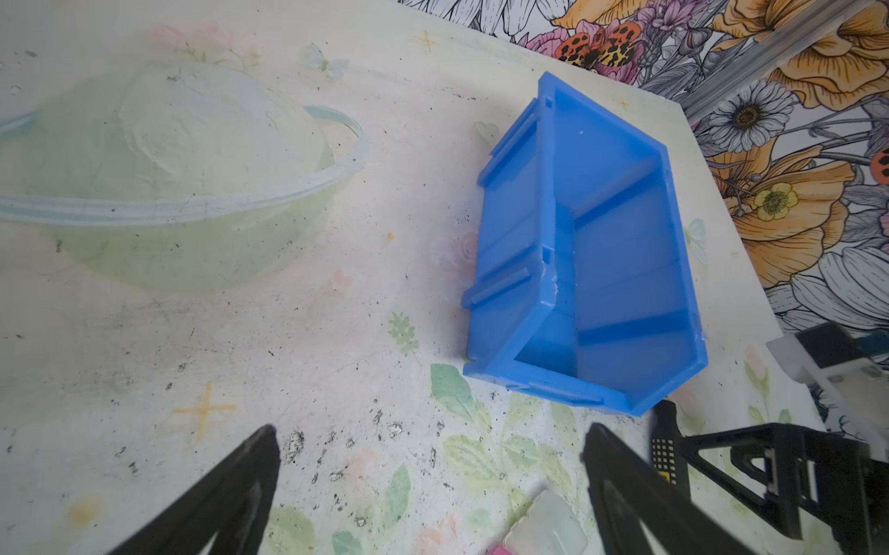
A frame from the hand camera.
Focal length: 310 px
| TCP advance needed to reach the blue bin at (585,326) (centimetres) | 19.5 |
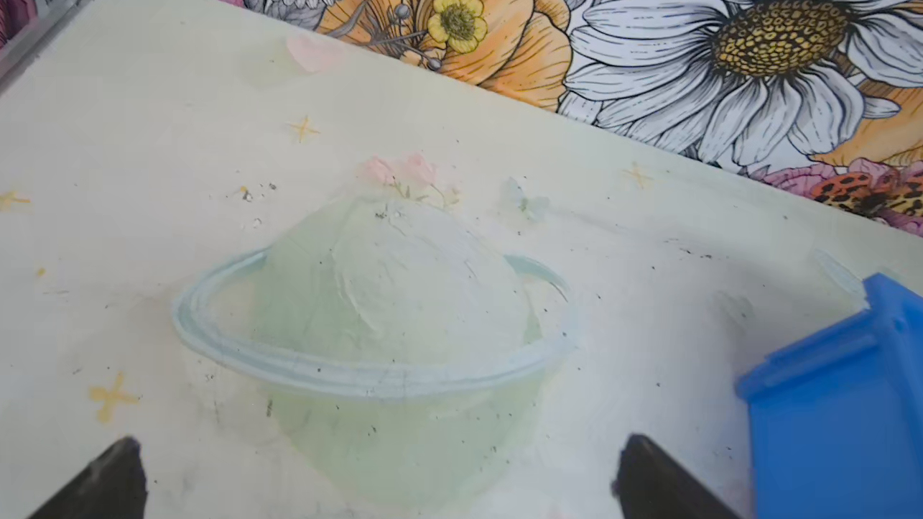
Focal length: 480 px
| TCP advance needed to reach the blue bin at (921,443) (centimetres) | 9.0 |
